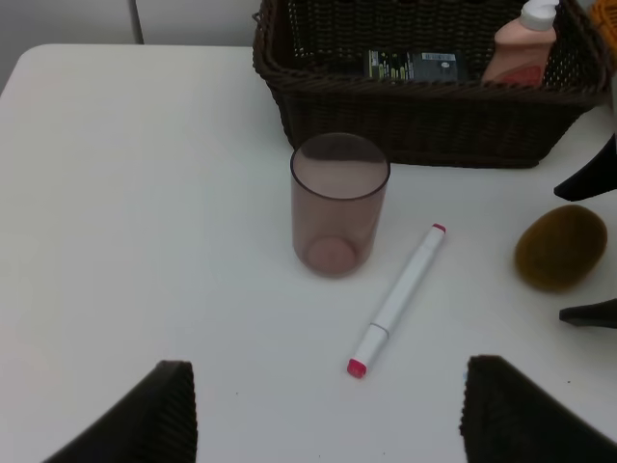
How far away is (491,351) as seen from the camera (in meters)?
0.423

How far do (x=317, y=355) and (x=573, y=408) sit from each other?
0.578 feet

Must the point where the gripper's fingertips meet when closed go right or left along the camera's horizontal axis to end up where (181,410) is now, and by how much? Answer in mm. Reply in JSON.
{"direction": "left", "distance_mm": 28}

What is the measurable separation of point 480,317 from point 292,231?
0.157 meters

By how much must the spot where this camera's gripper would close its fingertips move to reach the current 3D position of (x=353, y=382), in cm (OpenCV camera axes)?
(2.4, 7.1, 27.9)

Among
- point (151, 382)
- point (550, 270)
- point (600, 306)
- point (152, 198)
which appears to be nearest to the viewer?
point (151, 382)

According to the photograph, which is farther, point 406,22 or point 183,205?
point 406,22

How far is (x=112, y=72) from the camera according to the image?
24.24 inches

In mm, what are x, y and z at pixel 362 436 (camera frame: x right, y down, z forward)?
(31, 130, 379)

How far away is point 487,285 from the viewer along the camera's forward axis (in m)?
0.461

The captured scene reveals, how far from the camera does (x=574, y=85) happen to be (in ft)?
1.715

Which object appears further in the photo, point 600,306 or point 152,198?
point 152,198

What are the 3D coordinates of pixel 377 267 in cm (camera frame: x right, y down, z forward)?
(5.1, 2.6, 46.7)

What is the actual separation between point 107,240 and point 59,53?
0.277 m

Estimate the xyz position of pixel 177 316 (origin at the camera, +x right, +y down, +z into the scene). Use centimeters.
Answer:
(-10.0, 6.0, 43.0)

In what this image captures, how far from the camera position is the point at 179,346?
415mm

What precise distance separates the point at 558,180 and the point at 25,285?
459 mm

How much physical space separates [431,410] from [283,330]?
0.381ft

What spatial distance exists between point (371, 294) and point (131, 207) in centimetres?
21.5

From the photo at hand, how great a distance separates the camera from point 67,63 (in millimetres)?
622

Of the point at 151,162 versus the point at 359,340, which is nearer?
the point at 359,340

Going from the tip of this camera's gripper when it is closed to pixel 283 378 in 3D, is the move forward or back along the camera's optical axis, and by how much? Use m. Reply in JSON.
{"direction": "forward", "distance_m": 0.279}

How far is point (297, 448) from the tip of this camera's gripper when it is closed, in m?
0.270

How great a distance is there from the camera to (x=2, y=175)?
514mm

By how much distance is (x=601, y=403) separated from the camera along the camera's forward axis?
402 millimetres

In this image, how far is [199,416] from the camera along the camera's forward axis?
0.383 m

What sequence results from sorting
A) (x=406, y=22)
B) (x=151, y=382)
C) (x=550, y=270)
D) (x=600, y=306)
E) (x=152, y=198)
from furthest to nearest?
(x=406, y=22) > (x=152, y=198) > (x=550, y=270) > (x=600, y=306) > (x=151, y=382)
